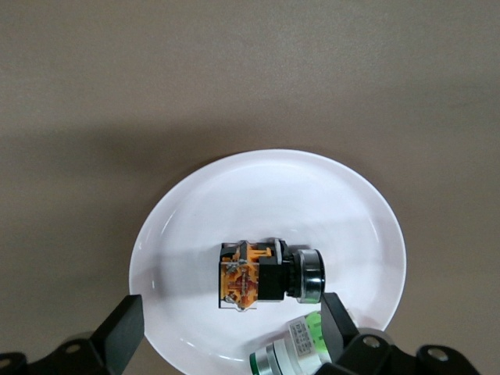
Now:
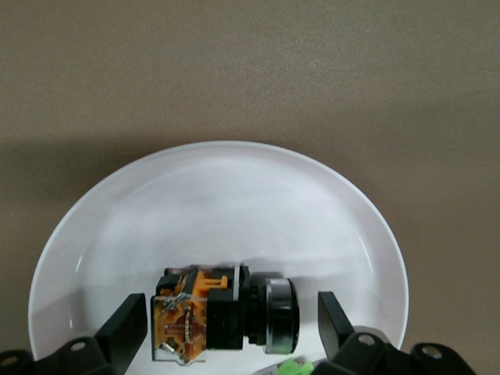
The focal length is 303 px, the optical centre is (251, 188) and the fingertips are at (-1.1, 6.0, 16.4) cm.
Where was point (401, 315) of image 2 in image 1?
[400, 278]
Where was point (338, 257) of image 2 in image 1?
[353, 233]
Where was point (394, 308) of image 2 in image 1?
[395, 272]
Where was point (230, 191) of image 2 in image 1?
[269, 185]
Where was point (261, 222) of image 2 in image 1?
[293, 206]
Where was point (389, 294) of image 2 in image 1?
[391, 261]
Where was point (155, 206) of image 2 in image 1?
[214, 197]
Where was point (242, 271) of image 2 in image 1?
[281, 244]
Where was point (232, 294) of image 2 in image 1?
[276, 260]
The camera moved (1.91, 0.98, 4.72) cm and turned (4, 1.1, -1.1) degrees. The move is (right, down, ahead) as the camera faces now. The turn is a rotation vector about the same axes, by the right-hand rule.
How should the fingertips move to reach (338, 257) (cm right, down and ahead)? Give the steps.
In image 1: (353, 233)
Lens distortion: small
Corrected for the turn = (353, 233) rotated by (-4, -1.1, 1.1) degrees = (347, 256)
Shift in x = 347 - 338 = 9 px, too small to triangulate
Depth ~ 16.2 cm
Right of the camera = (x - centre x) * depth / focal length = (338 - 251) * 16.2 / 303 = 4.7 cm
Down from the camera = (y - centre y) * depth / focal length = (257 - 188) * 16.2 / 303 = 3.7 cm
Offset = (right, down, depth) - fingertips = (4.7, 3.7, 16.2) - (-1.1, 6.0, 16.4) = (5.8, -2.3, -0.2) cm
Between the fingers? no
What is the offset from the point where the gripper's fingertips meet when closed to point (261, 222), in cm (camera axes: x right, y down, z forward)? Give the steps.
In image 1: (293, 206)
Lens distortion: small
Corrected for the turn = (293, 206) rotated by (-4, -1.1, 1.1) degrees = (287, 228)
Shift in x = 287 - 261 = 26 px
Pixels from centre = 287 - 251 = 36 px
Depth = (focal length * move right - pixels from centre * move ahead) / shift = (303 * 1.91 - 36 * 4.72) / 26 = (578.73 - 169.92) / 26 = 408.81 / 26 = 15.7 cm
Right of the camera = (x - centre x) * depth / focal length = (261 - 251) * 15.7 / 303 = 0.5 cm
Down from the camera = (y - centre y) * depth / focal length = (222 - 188) * 15.7 / 303 = 1.8 cm
Offset = (right, down, depth) - fingertips = (0.5, 1.8, 15.7) - (-1.1, 6.0, 16.4) = (1.6, -4.2, -0.7) cm
Between the fingers? no
